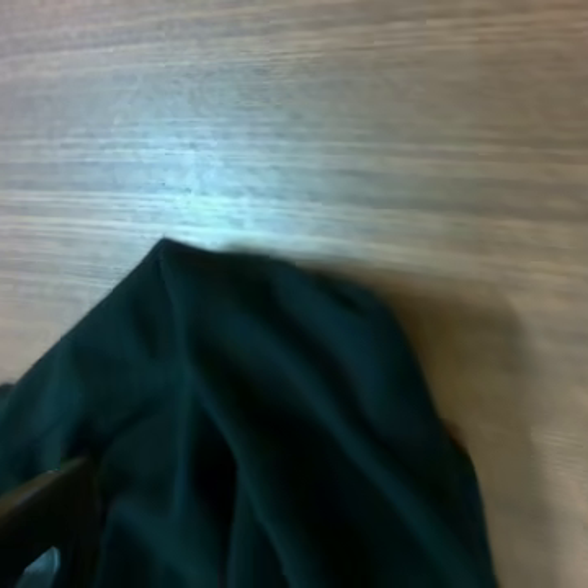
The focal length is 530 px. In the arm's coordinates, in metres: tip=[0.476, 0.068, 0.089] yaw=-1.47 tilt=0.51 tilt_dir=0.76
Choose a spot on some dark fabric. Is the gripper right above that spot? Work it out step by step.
Dark fabric: pixel (231, 384)
Where the gripper would land: (459, 383)
Gap right in the picture: about -0.076 m
Gap up in the picture: about 0.000 m
Picture right, in the arm's axes = (cos(yaw), sin(yaw)) = (cos(-1.47), sin(-1.47)) = (0.101, -0.995)
Picture up, in the arm's axes = (-sin(yaw), cos(yaw)) = (0.995, 0.101)
Move = gap right * picture right + gap up * picture up = -0.076 * (0.101, -0.995) + 0.000 * (0.995, 0.101) = (-0.008, 0.076) m
New position = tip + move = (0.476, 0.068) + (-0.008, 0.076) = (0.468, 0.144) m
Distance to move = sqrt((-0.008)^2 + 0.076^2) = 0.076 m
Lined up (within 0.02 m)? 0.076 >= 0.02, so no
